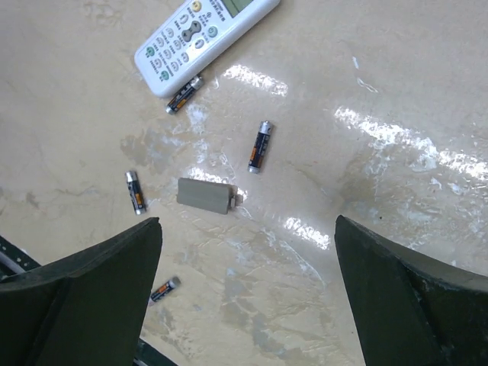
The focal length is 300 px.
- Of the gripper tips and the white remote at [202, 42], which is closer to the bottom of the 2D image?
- the gripper tips
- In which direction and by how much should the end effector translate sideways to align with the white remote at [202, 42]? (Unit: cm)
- left: 4 cm
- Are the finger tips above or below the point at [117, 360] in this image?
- above
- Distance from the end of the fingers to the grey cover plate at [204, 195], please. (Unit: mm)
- ~127 mm
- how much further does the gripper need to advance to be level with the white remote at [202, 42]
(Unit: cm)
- ~16 cm
